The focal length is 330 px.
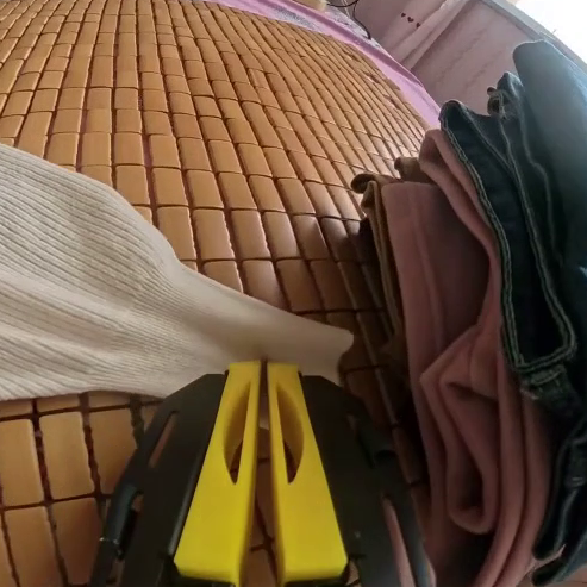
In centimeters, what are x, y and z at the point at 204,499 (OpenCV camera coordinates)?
(-1.9, 4.4, 6.1)

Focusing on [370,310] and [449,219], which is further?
[370,310]

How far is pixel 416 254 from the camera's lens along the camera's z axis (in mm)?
164

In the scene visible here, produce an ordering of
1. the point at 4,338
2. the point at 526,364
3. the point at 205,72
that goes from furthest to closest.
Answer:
the point at 205,72
the point at 4,338
the point at 526,364

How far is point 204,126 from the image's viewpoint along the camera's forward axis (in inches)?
10.28

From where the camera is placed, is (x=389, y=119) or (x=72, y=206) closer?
(x=72, y=206)

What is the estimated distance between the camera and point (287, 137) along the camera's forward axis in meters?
0.302

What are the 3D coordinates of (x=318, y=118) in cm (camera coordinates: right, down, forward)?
(3.1, -19.9, 36.0)

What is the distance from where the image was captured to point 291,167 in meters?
0.278

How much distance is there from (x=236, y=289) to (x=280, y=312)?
0.094ft

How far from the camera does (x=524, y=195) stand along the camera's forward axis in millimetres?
123

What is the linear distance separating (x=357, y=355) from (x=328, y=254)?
7.6 centimetres

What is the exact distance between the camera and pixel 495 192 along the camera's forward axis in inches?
5.29

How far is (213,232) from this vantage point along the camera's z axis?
0.676 ft

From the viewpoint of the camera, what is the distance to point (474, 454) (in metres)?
0.098

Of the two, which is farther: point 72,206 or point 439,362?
point 72,206

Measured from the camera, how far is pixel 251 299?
7.34 inches

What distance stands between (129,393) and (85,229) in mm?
94

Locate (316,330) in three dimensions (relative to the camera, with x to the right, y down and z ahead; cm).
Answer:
(1.3, 2.1, 18.9)

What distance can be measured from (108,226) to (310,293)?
4.98 inches

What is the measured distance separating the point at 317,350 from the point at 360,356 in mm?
38

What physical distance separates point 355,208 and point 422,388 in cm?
19.1

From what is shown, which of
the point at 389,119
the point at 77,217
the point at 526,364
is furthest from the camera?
the point at 389,119
